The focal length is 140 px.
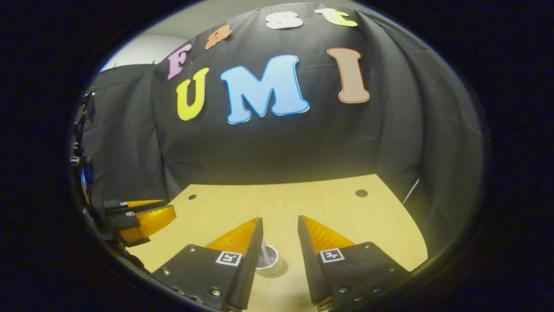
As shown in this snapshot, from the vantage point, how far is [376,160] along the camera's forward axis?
58.0cm

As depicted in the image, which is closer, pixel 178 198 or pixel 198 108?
pixel 198 108

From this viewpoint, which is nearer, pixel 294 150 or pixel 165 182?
pixel 294 150

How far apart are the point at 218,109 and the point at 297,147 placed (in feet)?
1.385

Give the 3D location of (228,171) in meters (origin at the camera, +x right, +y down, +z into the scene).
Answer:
(-0.259, 0.011, 0.783)

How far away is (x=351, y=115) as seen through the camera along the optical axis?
50.4cm

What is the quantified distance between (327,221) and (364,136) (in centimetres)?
44.7

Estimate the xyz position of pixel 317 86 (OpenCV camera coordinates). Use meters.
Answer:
(0.170, -0.376, 0.460)

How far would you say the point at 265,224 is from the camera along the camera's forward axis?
0.477m

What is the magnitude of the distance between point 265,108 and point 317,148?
301 mm

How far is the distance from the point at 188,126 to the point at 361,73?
3.020 feet

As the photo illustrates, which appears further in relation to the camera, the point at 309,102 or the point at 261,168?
the point at 261,168

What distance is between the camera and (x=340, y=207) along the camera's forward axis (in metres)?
0.472

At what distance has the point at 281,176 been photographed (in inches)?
28.88

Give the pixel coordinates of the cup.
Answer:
(272,259)

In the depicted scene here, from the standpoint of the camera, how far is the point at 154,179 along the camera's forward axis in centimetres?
82.3

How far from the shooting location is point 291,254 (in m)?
0.331

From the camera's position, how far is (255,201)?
0.635 meters
